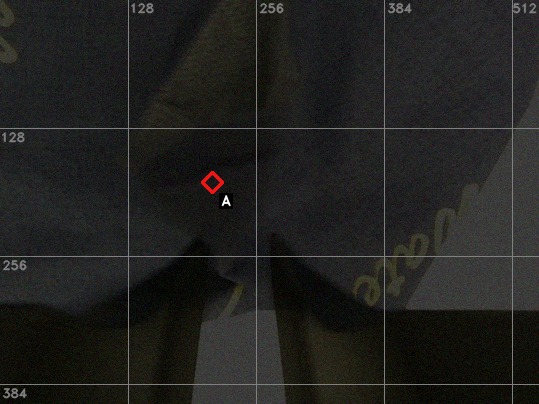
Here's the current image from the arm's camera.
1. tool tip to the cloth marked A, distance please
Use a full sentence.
The cloth marked A sits 3.7 cm from the gripper's fingertips.
